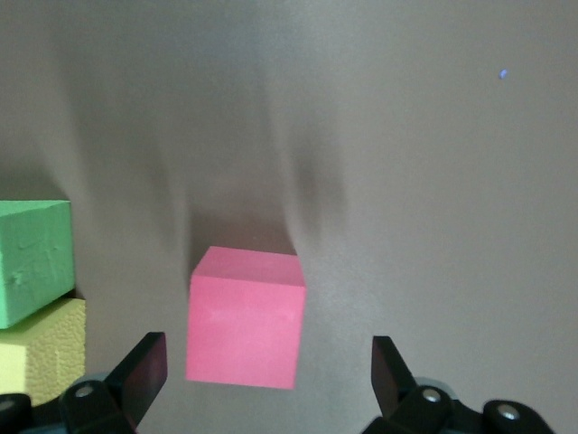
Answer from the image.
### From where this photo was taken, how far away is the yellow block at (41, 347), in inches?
It's 7.6 in away.

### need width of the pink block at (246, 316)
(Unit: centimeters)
Looks like 5.8 cm.

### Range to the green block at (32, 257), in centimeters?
Somewhere near 19.2 cm.

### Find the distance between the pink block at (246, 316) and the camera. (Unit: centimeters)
Maybe 18.1 cm.

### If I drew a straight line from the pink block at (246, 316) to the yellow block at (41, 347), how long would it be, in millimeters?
Looks like 118 mm.

